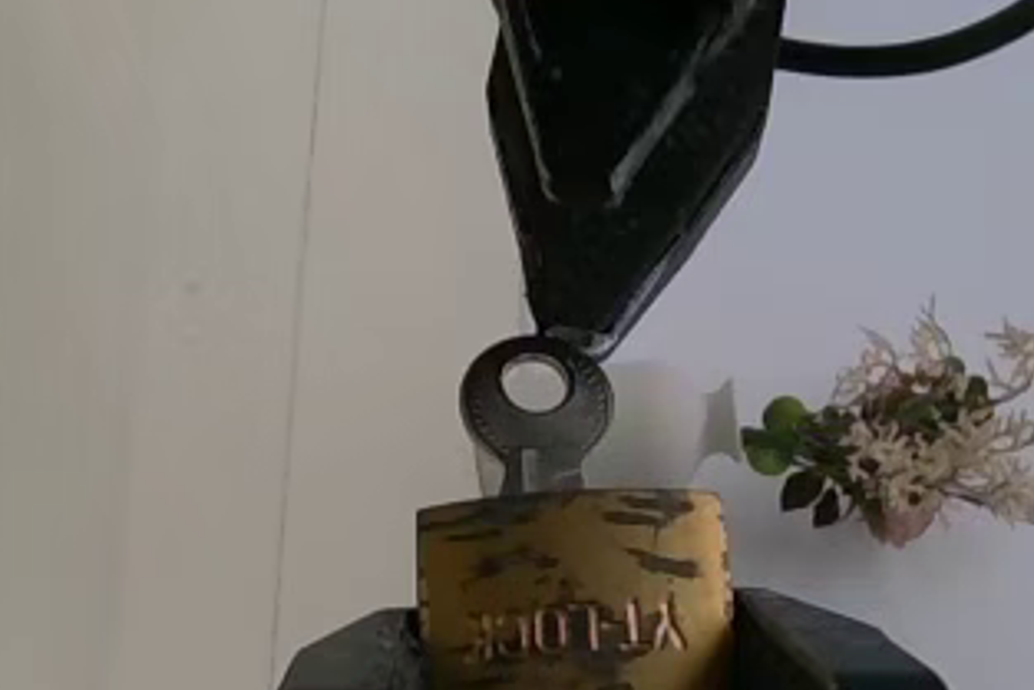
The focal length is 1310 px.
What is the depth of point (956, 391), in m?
0.746
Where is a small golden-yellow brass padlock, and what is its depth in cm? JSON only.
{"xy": [576, 609], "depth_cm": 9.7}
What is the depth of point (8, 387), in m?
0.245
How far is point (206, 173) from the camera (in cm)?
34.2
